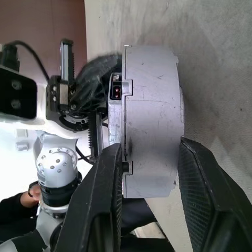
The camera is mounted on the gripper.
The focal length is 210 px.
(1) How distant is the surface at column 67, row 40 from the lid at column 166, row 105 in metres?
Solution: 0.15
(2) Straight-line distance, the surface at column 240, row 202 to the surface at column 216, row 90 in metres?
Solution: 0.06
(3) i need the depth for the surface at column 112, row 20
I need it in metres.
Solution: 0.28
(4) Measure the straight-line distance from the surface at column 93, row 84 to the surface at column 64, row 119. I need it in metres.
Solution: 0.07
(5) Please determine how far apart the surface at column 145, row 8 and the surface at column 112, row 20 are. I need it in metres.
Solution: 0.11
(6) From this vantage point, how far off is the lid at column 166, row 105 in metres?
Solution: 0.09
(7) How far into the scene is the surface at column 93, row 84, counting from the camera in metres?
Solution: 0.14
